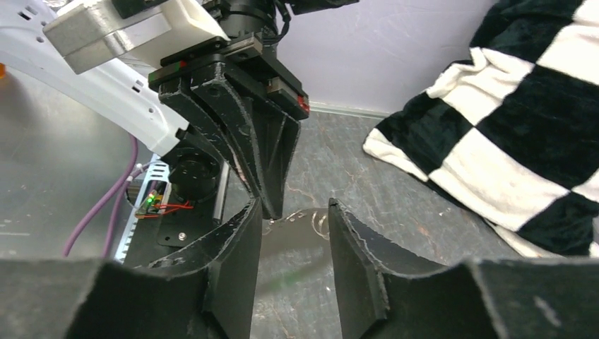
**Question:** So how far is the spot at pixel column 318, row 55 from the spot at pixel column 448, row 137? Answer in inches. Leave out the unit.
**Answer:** 12.3

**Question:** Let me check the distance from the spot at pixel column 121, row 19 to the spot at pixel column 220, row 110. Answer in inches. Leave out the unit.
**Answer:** 2.8

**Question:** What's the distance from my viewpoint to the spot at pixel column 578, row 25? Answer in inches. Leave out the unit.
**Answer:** 16.0

